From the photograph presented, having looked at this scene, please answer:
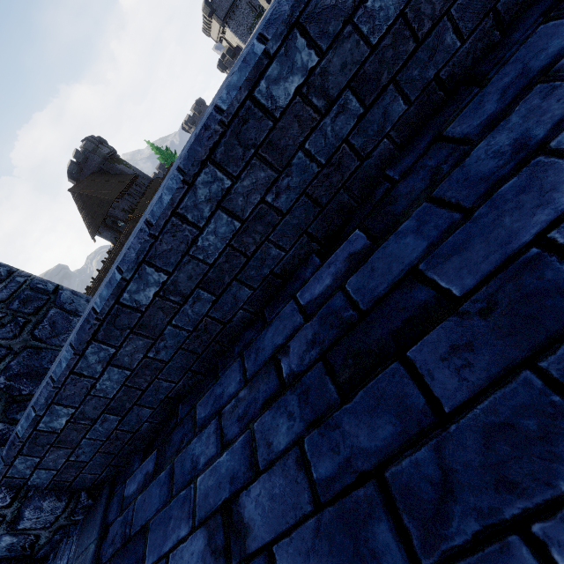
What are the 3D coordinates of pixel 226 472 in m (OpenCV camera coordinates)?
(-0.33, 1.13, 1.67)

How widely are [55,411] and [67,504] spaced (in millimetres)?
1434

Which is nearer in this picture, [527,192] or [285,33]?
[527,192]

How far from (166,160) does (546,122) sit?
196 feet

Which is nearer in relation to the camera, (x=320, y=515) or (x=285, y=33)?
(x=320, y=515)

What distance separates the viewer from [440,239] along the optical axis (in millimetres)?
1295

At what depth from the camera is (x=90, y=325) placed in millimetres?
1932

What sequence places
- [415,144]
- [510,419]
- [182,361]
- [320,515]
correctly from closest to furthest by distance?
[510,419] → [320,515] → [415,144] → [182,361]

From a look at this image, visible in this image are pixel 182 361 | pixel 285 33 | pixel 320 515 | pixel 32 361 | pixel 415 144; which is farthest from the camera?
pixel 32 361

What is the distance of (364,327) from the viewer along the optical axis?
1400 mm

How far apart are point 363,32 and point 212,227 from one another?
1.28m

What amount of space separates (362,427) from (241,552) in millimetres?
896

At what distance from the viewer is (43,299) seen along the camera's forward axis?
4.59 meters

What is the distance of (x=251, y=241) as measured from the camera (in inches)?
73.4

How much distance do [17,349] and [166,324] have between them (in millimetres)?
3253

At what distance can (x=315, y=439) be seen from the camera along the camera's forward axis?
1.29 meters

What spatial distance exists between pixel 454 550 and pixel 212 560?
1.28 metres

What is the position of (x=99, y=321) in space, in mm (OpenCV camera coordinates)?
(-1249, 268, 1927)

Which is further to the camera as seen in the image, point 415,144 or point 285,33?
point 415,144

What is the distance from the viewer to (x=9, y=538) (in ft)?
9.64

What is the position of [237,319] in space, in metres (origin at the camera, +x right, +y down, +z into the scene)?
(-0.35, 0.29, 2.19)

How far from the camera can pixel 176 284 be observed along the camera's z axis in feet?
6.26

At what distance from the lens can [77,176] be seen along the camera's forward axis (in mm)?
48938
